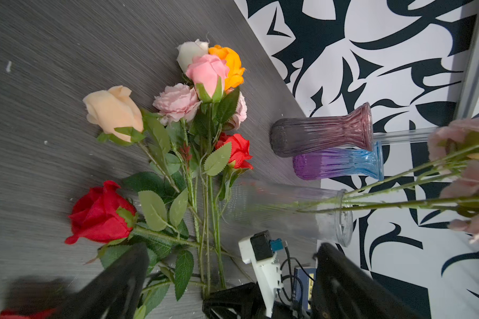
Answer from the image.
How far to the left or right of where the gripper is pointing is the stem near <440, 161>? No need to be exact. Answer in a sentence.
Relative to the jaws, the side-to-side position of the stem near <440, 161> is 27 cm to the right.

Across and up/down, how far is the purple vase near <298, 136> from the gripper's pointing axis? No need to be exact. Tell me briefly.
Go 17 cm to the right and 8 cm down.

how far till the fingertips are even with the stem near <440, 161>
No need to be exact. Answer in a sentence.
In the pointing direction, the distance still to close between the jaws and the stem near <440, 161> is 14 cm.

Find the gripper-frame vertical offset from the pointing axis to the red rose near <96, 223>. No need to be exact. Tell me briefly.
You'd move 4 cm down.

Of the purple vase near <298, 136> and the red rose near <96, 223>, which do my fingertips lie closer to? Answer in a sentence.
The hand is nearer to either the purple vase near <298, 136> or the red rose near <96, 223>, and that one is the red rose.

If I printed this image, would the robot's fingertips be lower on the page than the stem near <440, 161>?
Yes.

